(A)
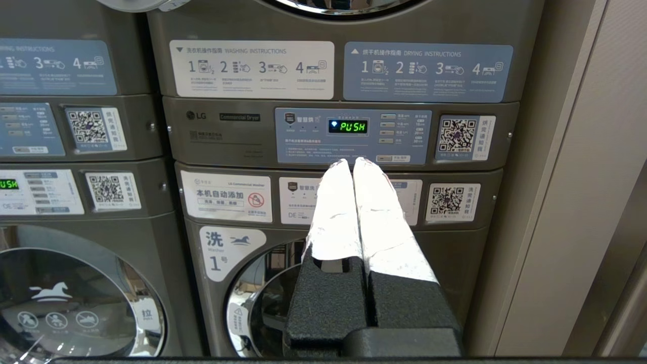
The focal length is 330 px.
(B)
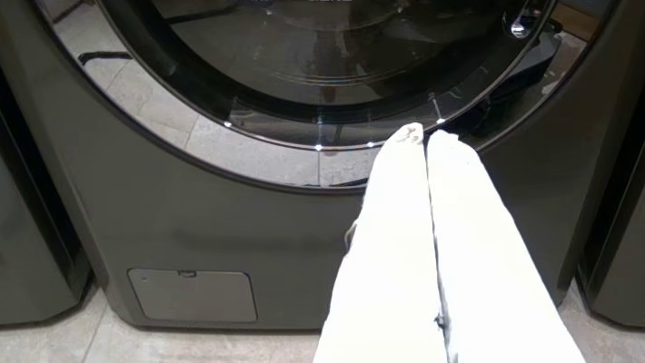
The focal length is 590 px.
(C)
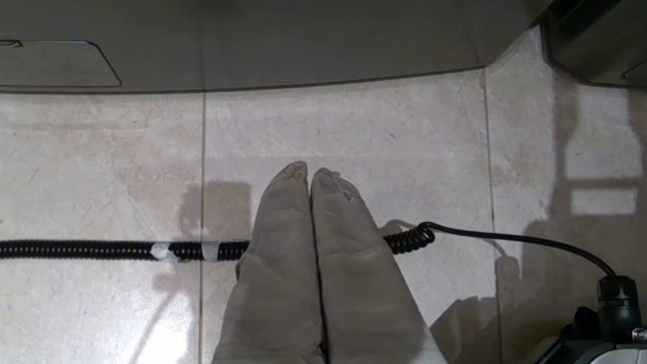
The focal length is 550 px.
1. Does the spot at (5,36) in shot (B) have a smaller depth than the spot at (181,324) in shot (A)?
Yes.
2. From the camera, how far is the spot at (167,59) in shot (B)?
589 mm.
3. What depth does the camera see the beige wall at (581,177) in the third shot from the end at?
624 mm.
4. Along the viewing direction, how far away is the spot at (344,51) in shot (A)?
547 mm.
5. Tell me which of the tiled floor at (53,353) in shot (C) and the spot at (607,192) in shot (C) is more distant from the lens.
The spot at (607,192) in shot (C).
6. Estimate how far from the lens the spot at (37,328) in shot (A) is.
863 mm.
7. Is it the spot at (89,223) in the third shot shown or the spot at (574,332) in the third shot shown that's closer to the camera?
The spot at (574,332) in the third shot shown.
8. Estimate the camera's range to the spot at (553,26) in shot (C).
687 mm.
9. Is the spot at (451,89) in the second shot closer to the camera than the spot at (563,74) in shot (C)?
Yes.
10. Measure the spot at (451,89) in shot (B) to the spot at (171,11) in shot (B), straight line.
281 mm.
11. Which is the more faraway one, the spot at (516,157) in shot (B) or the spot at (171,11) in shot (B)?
The spot at (516,157) in shot (B).
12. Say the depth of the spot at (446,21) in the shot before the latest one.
559 mm.
